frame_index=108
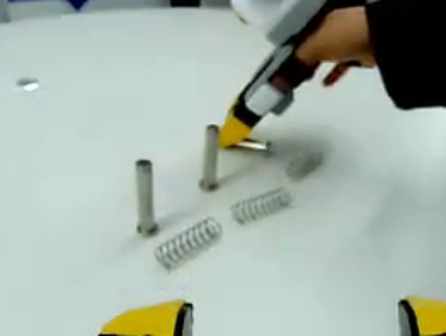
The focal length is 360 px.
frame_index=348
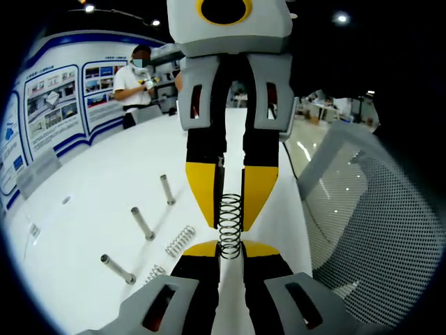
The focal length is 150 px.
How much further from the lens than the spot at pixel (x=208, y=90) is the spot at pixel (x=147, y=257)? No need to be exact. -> 70 mm.
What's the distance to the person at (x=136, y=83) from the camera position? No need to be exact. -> 1109 mm.
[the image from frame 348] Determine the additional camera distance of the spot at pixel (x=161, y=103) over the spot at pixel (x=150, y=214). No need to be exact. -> 1964 mm.
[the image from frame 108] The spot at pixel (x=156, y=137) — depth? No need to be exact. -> 391 mm.
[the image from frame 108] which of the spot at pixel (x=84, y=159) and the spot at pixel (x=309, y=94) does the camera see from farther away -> The spot at pixel (x=309, y=94).
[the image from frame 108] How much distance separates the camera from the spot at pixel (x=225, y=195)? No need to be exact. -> 316 mm.
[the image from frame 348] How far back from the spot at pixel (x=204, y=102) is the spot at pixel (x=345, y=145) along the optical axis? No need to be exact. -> 119 mm.
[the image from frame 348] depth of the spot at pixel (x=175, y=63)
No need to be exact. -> 2259 mm.
